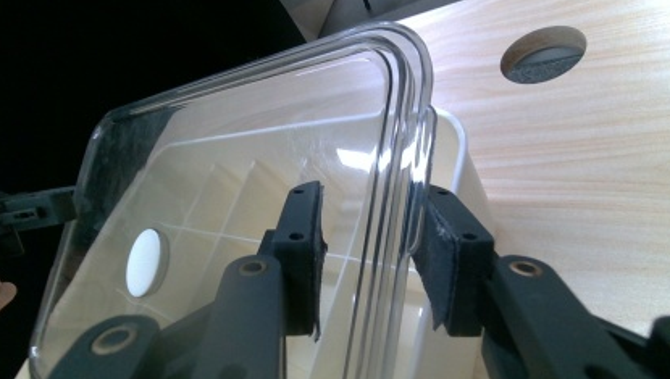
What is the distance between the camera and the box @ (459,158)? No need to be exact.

Approximately 0.12 m.

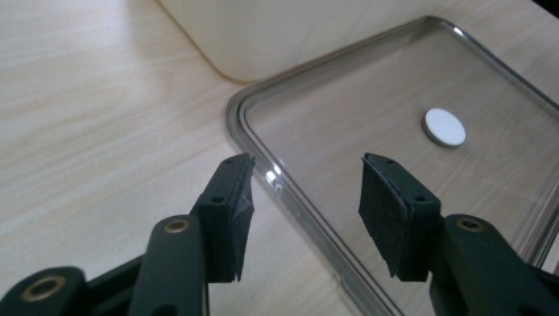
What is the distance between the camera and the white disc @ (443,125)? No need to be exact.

Approximately 0.23 m.

